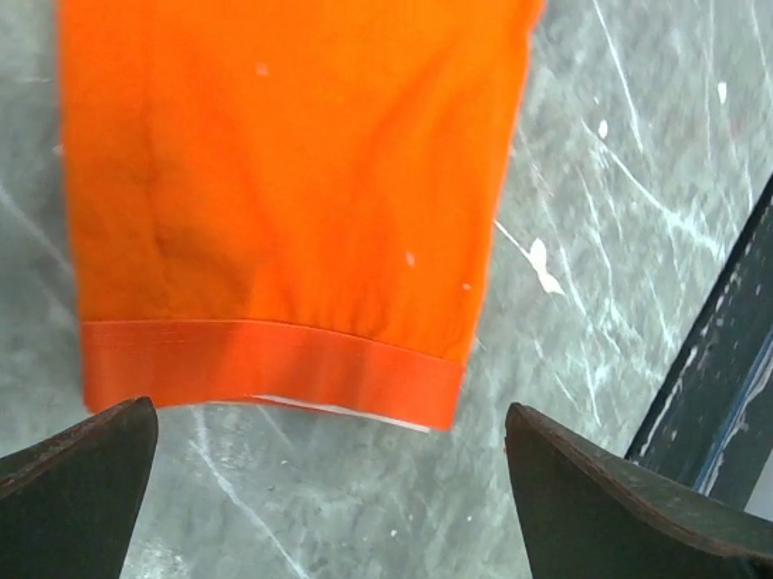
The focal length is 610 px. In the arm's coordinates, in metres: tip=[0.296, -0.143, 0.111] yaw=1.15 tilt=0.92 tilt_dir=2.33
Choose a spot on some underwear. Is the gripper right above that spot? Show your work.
Underwear: at (290, 127)
Where the gripper would land: (231, 377)
Gap right in the image ≈ 0.022 m
Gap up in the image ≈ 0.093 m
Image right, in the arm's axes = (cos(yaw), sin(yaw)) = (cos(1.15), sin(1.15)) = (0.408, 0.913)
Image up, in the arm's axes = (-sin(yaw), cos(yaw)) = (-0.913, 0.408)
Move = gap right * image right + gap up * image up = 0.022 * (0.408, 0.913) + 0.093 * (-0.913, 0.408) = (-0.076, 0.058) m
Goal = tip + move = (0.296, -0.143) + (-0.076, 0.058) = (0.220, -0.085) m
Length of the move = sqrt((-0.076)^2 + 0.058^2) = 0.096 m
Lined up (within 0.02 m)? 0.096 >= 0.02, so no
